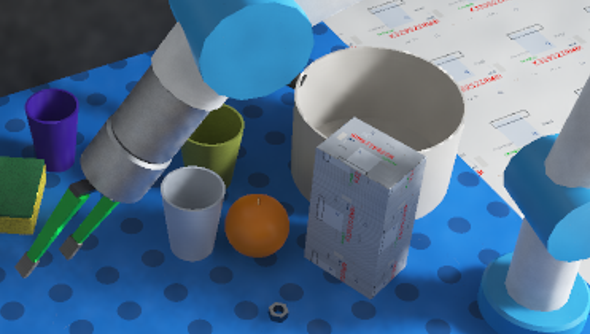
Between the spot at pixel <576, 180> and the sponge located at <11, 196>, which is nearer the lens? spot at pixel <576, 180>
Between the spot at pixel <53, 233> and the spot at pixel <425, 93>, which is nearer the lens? spot at pixel <53, 233>
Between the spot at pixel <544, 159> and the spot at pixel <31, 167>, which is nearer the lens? spot at pixel <544, 159>
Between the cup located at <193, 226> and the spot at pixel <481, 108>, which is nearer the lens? cup located at <193, 226>
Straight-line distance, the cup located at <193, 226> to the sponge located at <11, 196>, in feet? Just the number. 0.7
